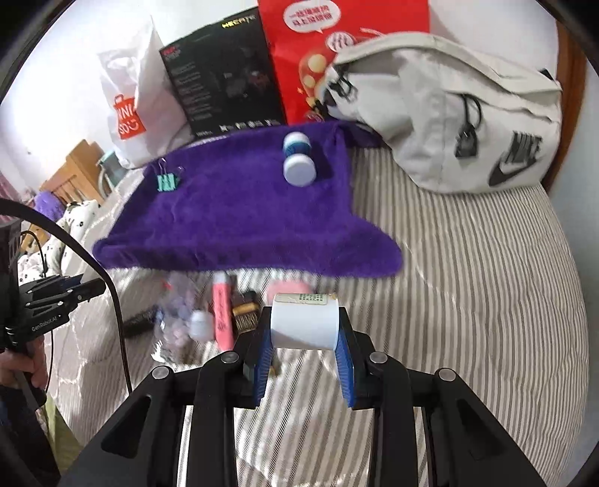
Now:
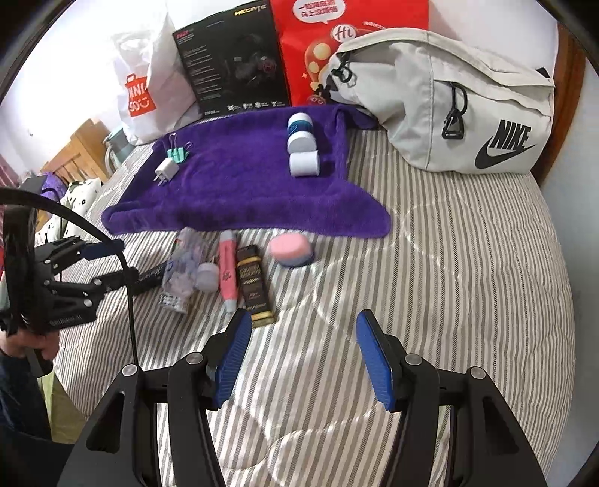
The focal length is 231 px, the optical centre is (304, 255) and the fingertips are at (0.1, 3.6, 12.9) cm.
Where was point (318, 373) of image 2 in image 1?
[326, 428]
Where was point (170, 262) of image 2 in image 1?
[162, 307]
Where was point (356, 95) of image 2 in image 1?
[357, 111]
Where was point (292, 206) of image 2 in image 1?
[293, 243]
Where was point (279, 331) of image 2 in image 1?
[282, 386]
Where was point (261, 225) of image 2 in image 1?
[258, 265]
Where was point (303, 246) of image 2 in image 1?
[306, 291]
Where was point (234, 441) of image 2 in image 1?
out of view
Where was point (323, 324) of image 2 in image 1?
[330, 378]
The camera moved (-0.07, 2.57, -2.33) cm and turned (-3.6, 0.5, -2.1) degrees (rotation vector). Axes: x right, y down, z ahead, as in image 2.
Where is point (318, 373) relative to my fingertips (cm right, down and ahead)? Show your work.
Match in image 1: (326, 428)
Lens distortion: too large to triangulate
Depth by eye: about 16.4 cm
Right of the camera: about 1.1 cm
Down from the camera: about 9.3 cm
From the fingertips = (right, down, depth) - fingertips = (1.1, 9.3, 16.4) - (0.1, 3.6, 12.9) = (1.0, 5.7, 3.5) cm
Would closing now pinch that exact spot? no
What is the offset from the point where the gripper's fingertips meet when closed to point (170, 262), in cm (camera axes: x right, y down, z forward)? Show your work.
Match in image 1: (162, 307)
Lens distortion: too large to triangulate
Depth by eye: about 19.0 cm
Right of the camera: about -12.5 cm
Down from the camera: about 0.7 cm
From the fingertips = (right, down, depth) - fingertips = (-12.5, 0.7, 19.0) - (0.1, 3.6, 12.9) = (-12.6, -2.9, 6.1) cm
Would closing now pinch that exact spot? no
